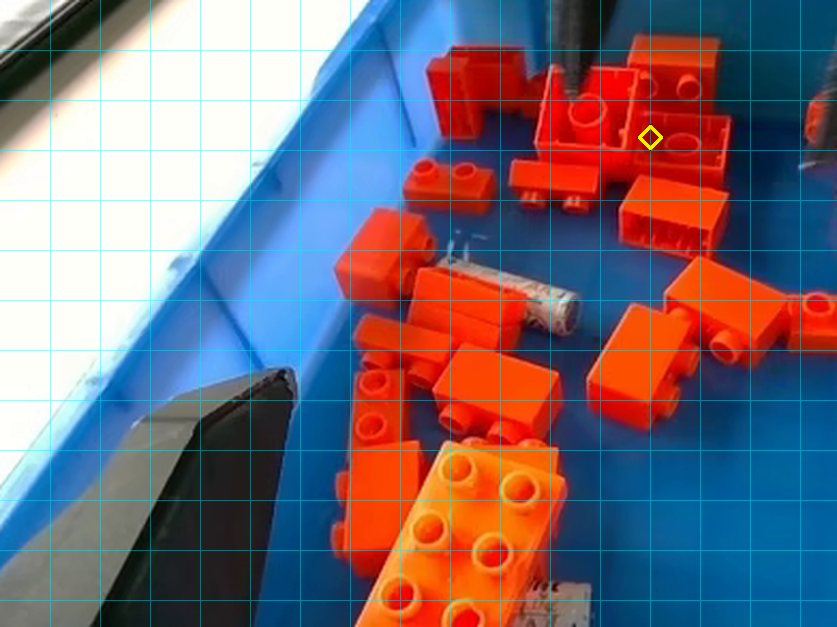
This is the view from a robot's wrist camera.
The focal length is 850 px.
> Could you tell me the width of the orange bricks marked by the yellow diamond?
0.029 metres
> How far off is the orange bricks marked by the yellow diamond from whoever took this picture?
0.275 metres
